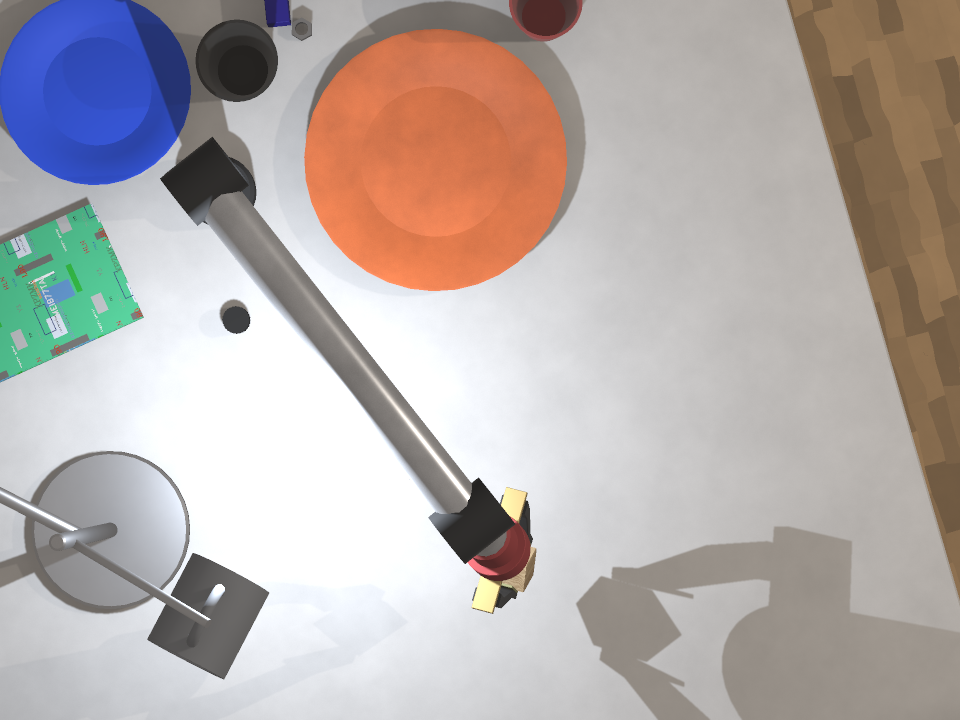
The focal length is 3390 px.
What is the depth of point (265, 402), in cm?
332.4
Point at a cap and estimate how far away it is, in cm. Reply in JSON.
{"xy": [236, 320], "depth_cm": 331.0}
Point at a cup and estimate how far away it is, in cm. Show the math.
Pixel: (236, 60)
Opposite edges: (195, 61), (277, 61)
Span in pixels = 277 - 195 = 82 px
Real span ~ 8.1 cm
Distance = focal length * real span / span in pixels = 3390 * 8.1 / 82 = 334.9 cm
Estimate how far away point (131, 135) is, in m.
3.326
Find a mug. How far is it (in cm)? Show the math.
Pixel: (216, 603)
Opposite edges: (185, 660), (232, 571)
Span in pixels = sqrt((232 - 185)**2 + (660 - 571)**2) = 101 px
Real span ~ 8.8 cm
Distance = focal length * real span / span in pixels = 3390 * 8.8 / 101 = 295.4 cm
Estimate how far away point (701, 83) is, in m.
3.332
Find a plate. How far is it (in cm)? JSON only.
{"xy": [95, 90], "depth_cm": 332.8}
